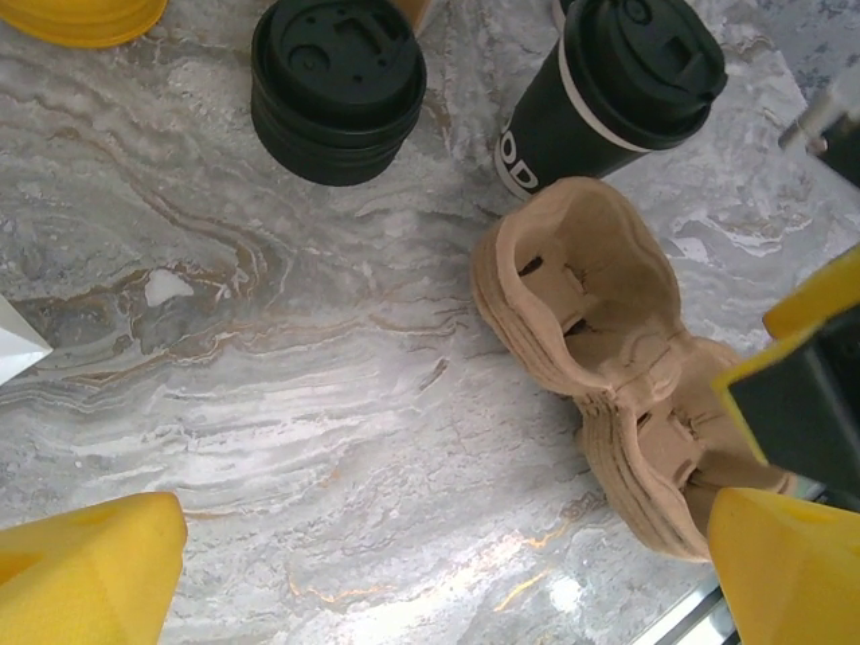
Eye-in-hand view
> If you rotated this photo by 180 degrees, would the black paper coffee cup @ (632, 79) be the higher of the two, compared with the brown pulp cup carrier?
no
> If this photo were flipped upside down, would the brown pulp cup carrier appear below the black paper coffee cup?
no
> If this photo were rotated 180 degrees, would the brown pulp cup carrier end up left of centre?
yes
